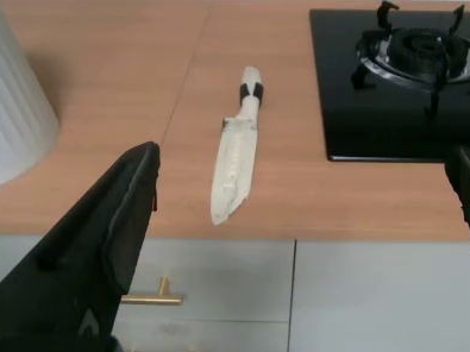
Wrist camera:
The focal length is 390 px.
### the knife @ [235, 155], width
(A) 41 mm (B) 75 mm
A

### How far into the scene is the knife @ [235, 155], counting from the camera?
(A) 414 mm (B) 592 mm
A

